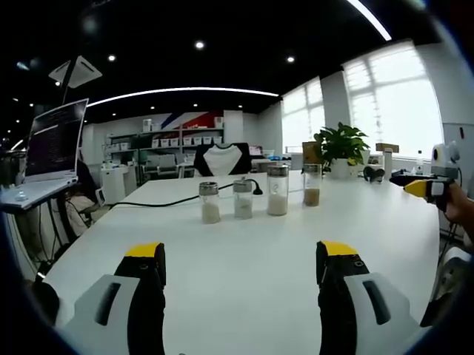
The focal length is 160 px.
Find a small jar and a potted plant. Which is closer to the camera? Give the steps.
Small jar: pixel (277, 183), depth ≈ 36.0 cm
Potted plant: pixel (341, 146), depth ≈ 81.6 cm
Depths: 36.0 < 81.6
Answer: small jar
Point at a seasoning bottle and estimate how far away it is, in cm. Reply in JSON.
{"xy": [242, 186], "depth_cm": 35.1}
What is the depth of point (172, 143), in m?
4.594
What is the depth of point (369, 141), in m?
1.814
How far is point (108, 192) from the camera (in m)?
2.243
